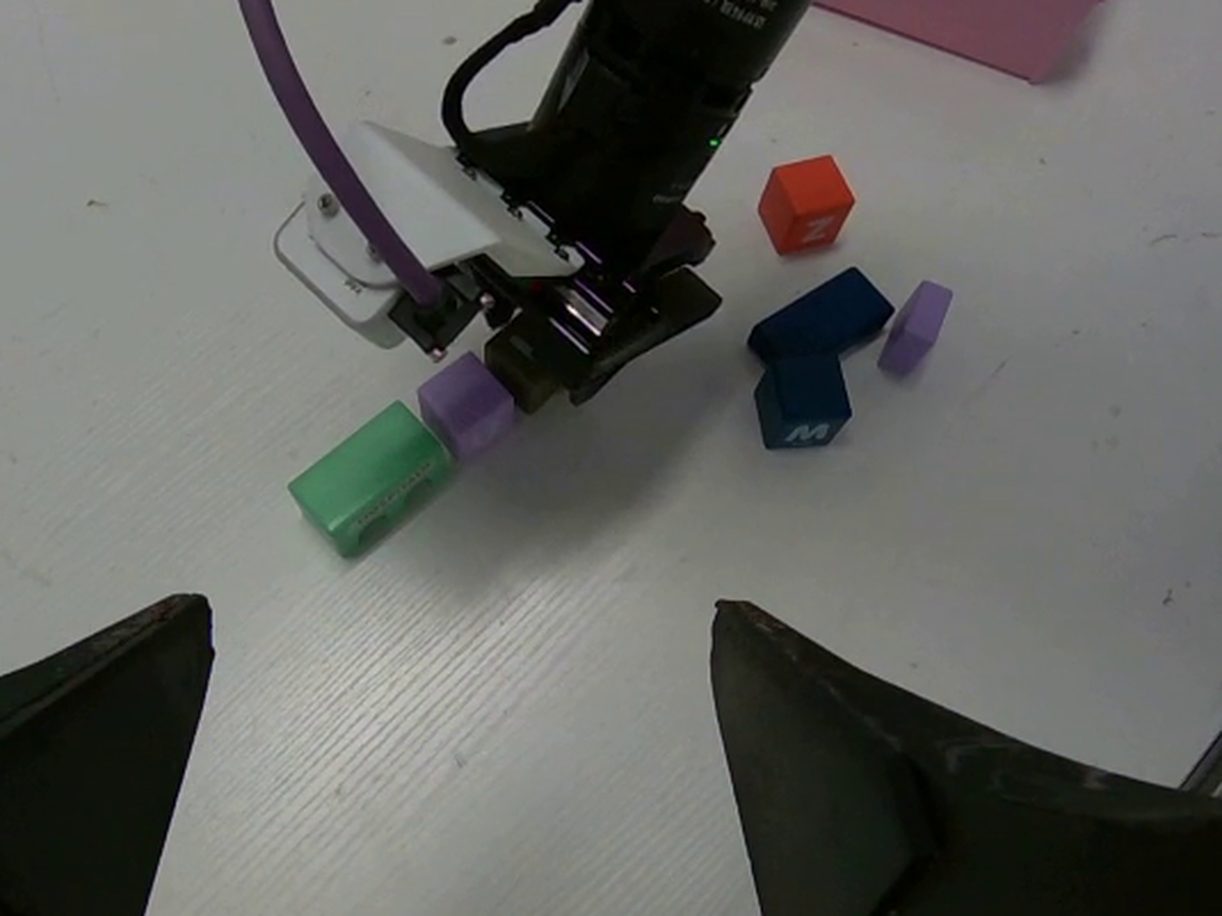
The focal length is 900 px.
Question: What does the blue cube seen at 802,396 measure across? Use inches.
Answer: 1.5 in

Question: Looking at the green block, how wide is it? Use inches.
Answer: 2.4 in

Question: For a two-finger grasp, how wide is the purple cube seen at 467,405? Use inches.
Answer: 1.3 in

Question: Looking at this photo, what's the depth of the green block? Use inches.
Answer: 14.2 in

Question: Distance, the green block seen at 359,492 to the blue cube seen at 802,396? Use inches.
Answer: 7.4 in

